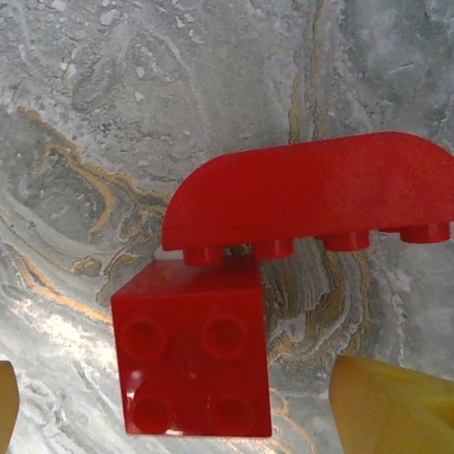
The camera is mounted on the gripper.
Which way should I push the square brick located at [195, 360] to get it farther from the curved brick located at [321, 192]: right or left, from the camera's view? Left.
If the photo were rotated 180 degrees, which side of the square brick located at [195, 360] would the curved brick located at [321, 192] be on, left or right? Left.
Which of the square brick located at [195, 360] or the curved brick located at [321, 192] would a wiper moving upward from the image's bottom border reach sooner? The square brick.
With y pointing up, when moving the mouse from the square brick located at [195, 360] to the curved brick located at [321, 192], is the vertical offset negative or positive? Positive.
